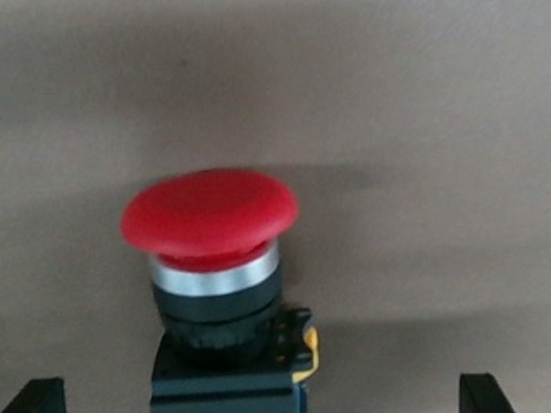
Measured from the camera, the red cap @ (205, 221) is 5.8 in away.
